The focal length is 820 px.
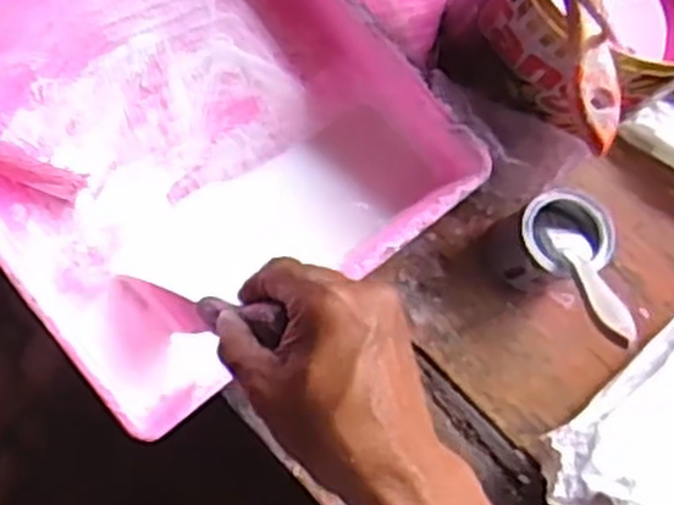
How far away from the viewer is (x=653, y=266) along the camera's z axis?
64.5 cm

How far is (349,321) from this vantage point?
34.6 cm

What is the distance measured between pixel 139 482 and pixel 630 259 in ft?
1.63

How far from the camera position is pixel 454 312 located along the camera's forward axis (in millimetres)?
609

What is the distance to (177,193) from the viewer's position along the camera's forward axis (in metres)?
0.54

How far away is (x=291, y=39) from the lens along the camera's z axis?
0.57 m

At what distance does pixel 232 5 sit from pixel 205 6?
18 mm

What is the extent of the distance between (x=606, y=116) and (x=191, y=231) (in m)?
0.25

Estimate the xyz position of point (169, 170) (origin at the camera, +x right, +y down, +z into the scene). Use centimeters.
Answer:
(-11.3, -5.5, 53.5)

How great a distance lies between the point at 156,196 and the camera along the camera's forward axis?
532mm

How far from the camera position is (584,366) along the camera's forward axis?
2.008ft

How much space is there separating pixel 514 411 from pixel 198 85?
30.4 centimetres

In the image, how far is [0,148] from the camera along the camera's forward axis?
483 millimetres

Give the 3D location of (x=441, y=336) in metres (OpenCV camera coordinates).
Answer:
(0.066, 0.056, 0.602)

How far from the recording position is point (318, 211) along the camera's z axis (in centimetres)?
57.1

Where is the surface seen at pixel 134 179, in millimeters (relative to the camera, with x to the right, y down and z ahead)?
(-134, -48, 526)
